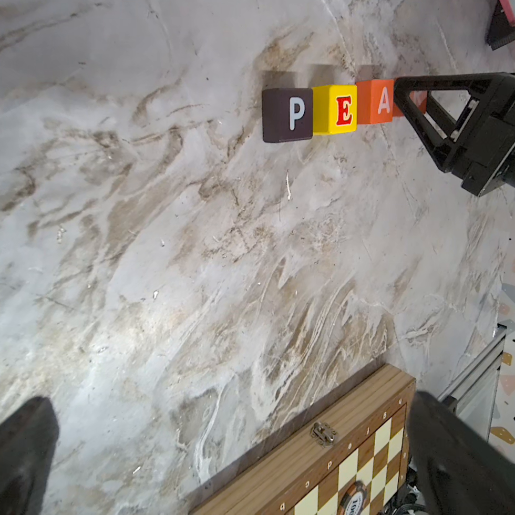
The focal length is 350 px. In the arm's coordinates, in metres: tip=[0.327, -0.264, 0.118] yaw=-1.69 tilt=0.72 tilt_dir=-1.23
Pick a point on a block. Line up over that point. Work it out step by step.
Block: at (288, 104)
Going straight down, the gripper lands at: (103, 290)
Offset right in the image ≈ 0.106 m
Offset up in the image ≈ 0.088 m
Image right, in the arm's axes = (cos(yaw), sin(yaw)) = (cos(-1.69), sin(-1.69)) = (-0.119, -0.993)
Image up, in the arm's axes = (-sin(yaw), cos(yaw)) = (0.993, -0.119)
Move = offset right · image right + offset up · image up = 0.106 · (-0.119, -0.993) + 0.088 · (0.993, -0.119) = (0.075, -0.116) m
Goal = tip + move = (0.327, -0.264) + (0.075, -0.116) = (0.402, -0.380) m
Length of the move = √(0.075² + (-0.116)²) = 0.138 m
Lined up before moving (within 0.02 m)? 0.138 ≥ 0.02, so no
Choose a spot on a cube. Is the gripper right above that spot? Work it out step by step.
Cube: at (376, 106)
Going straight down, the gripper lands at: (103, 290)
Offset right in the image ≈ 0.196 m
Offset up in the image ≈ 0.092 m
Image right, in the arm's axes = (cos(yaw), sin(yaw)) = (cos(-1.69), sin(-1.69)) = (-0.119, -0.993)
Image up, in the arm's axes = (-sin(yaw), cos(yaw)) = (0.993, -0.119)
Move = offset right · image right + offset up · image up = 0.196 · (-0.119, -0.993) + 0.092 · (0.993, -0.119) = (0.068, -0.206) m
Goal = tip + move = (0.327, -0.264) + (0.068, -0.206) = (0.395, -0.470) m
Length of the move = √(0.068² + (-0.206)²) = 0.217 m
Lined up (within 0.02 m)? 0.217 ≥ 0.02, so no
